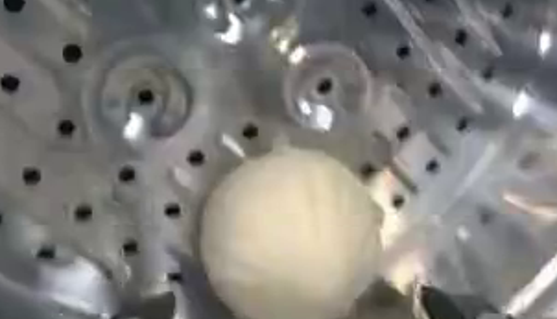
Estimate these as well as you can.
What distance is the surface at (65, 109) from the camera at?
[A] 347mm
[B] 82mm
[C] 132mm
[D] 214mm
D
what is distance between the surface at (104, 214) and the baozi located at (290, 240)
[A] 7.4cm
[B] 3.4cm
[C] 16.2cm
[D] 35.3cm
A
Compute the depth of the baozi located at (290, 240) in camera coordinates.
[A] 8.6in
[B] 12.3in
A
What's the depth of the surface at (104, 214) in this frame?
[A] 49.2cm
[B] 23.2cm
B
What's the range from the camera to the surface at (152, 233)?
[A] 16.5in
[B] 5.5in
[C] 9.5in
C
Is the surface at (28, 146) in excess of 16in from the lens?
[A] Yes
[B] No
B
